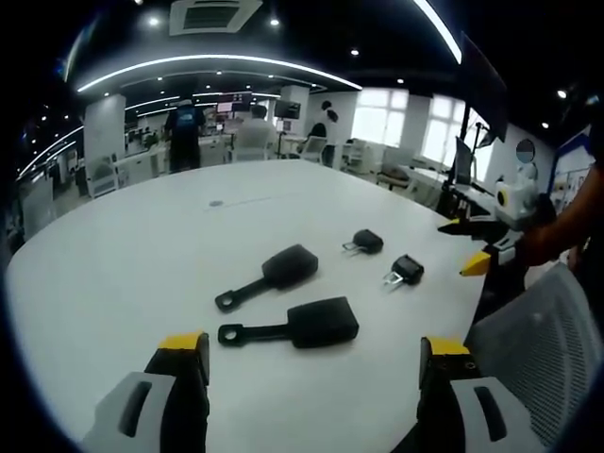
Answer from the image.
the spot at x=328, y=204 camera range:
58.0 cm
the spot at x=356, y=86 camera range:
439.8 cm
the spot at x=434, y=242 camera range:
46.2 cm
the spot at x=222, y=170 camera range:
87.1 cm
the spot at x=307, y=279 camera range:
29.7 cm
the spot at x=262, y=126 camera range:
221.6 cm
